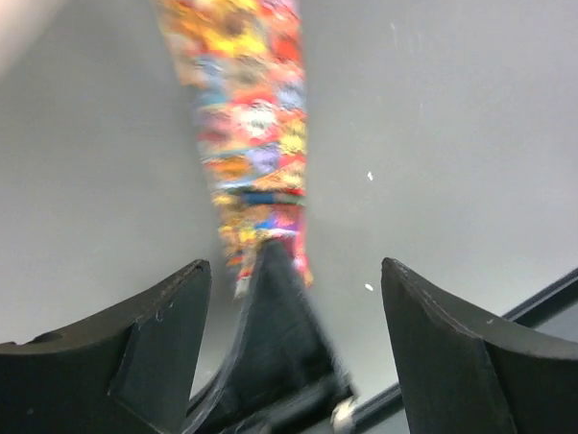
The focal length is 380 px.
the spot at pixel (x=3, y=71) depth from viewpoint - 0.17 meters
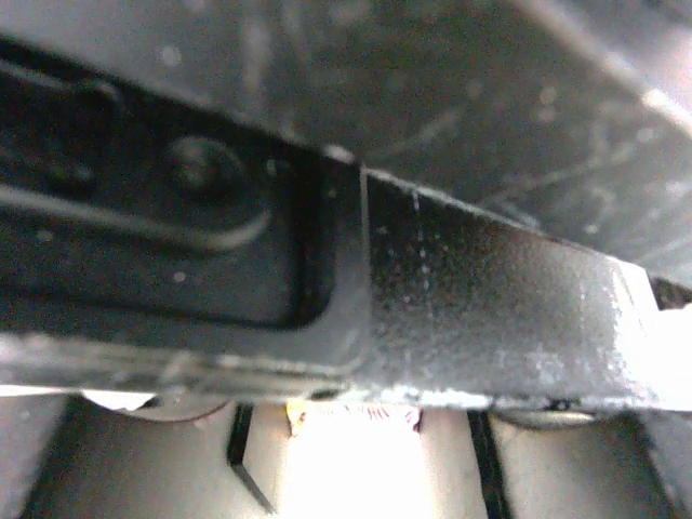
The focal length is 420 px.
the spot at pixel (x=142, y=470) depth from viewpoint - 0.04 meters
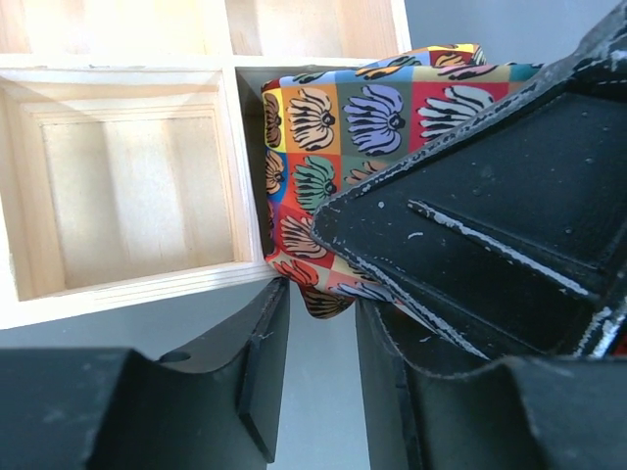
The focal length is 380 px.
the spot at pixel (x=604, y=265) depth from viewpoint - 0.07 meters
